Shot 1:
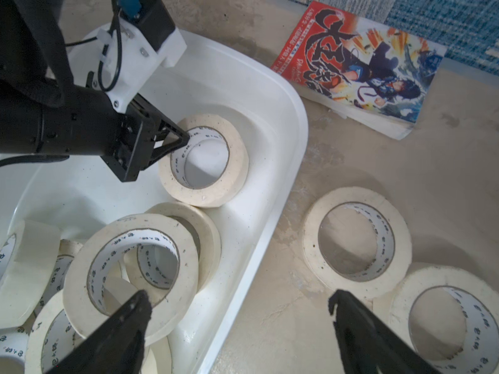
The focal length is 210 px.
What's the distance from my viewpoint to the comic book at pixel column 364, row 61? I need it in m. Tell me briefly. 0.307 m, roughly.
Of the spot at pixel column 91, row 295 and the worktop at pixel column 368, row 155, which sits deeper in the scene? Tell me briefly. I'd go with the worktop at pixel column 368, row 155.
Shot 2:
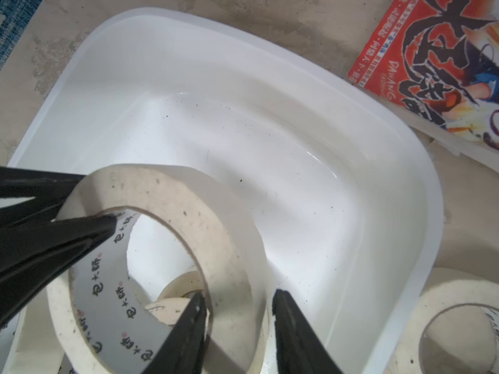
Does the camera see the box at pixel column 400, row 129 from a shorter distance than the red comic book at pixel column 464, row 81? Yes.
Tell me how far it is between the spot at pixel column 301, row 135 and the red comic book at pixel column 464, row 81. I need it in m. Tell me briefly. The distance is about 0.154 m.
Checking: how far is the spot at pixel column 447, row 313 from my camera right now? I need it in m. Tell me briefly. Roughly 0.203 m from the viewpoint.
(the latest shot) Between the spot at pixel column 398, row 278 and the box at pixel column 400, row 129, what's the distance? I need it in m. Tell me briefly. Estimated: 0.089 m.
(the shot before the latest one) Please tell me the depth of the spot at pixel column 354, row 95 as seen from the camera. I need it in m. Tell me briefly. Maybe 0.292 m.
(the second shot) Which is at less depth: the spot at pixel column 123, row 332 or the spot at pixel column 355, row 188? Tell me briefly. The nearer one is the spot at pixel column 123, row 332.
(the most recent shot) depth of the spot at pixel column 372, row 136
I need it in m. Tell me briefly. Somewhere near 0.159 m.
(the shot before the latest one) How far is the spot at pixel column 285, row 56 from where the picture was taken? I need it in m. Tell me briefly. Approximately 0.322 m.
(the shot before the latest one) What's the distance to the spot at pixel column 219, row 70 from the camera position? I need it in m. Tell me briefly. It's 0.278 m away.
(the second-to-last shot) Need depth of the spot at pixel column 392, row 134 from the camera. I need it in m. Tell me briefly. 0.286 m.
